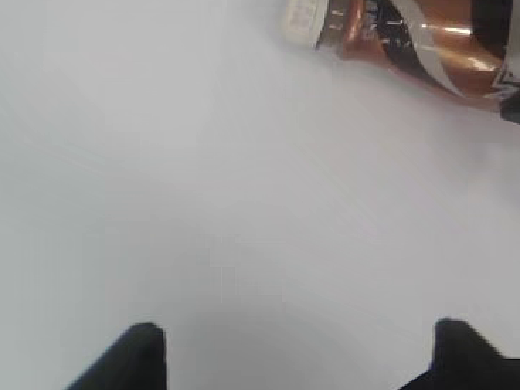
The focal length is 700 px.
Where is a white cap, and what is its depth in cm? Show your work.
Location: (303, 19)
Opposite edges: (286, 4), (326, 13)
Size in the image = √((326 − 286)² + (13 − 4)²) = 41 px
True size ≈ 1.8 cm
Depth = focal length × true size ÷ size in the image = 700 × 1.8 ÷ 41 = 30.7 cm
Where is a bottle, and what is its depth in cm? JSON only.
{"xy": [435, 37], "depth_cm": 30.5}
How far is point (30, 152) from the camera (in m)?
0.325
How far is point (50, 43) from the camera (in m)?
0.323
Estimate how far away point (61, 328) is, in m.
0.333
